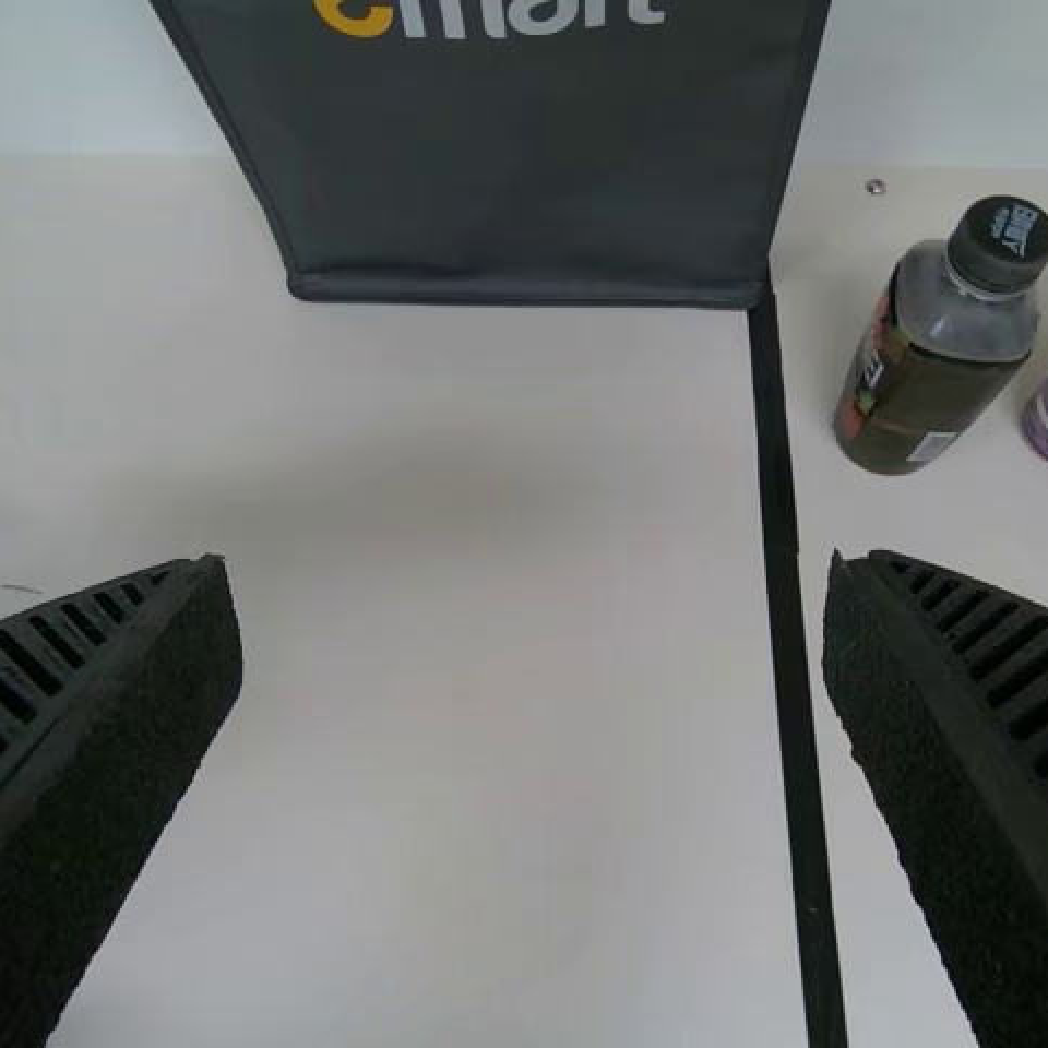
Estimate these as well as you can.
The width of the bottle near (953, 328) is 7.0 cm.
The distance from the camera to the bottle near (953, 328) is 38.3 cm.
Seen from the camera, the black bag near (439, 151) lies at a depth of 44.6 cm.
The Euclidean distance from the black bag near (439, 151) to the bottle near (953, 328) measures 27.1 cm.
